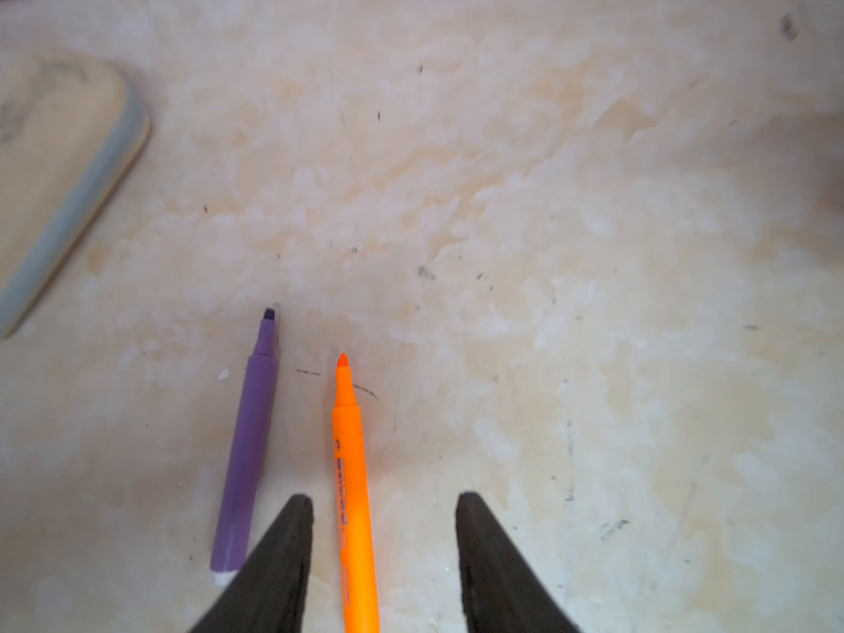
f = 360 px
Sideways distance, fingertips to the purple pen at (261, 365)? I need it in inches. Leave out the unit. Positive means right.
-2.5

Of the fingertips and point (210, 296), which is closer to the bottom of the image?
the fingertips

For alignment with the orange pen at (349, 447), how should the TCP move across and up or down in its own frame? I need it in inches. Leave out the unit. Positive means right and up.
[-0.6, -1.7]

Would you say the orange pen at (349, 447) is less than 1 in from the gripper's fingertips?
no

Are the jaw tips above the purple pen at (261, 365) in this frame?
no

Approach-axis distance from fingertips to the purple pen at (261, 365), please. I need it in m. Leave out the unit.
0.091

